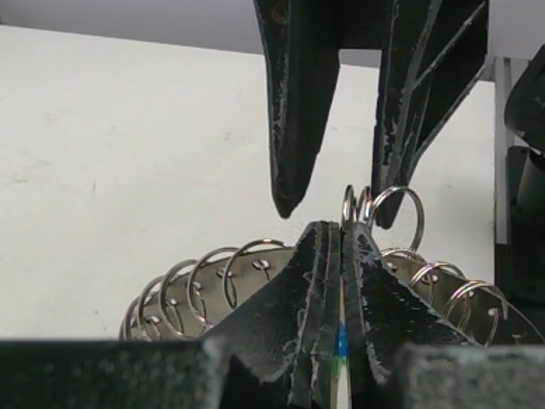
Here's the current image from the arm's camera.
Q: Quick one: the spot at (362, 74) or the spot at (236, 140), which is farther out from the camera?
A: The spot at (362, 74)
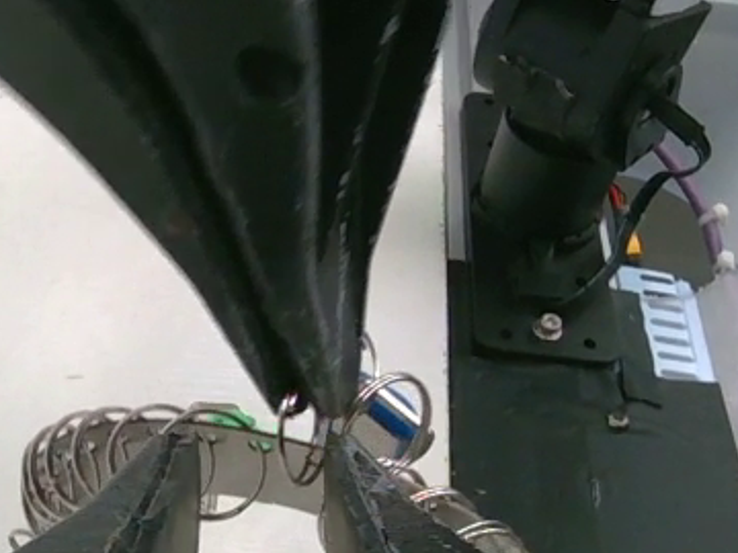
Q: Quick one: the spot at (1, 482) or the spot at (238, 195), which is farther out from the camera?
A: The spot at (1, 482)
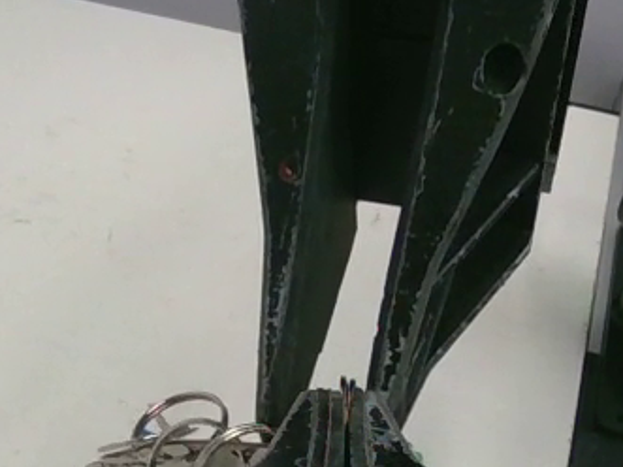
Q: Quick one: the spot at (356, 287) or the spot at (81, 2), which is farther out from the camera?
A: The spot at (81, 2)
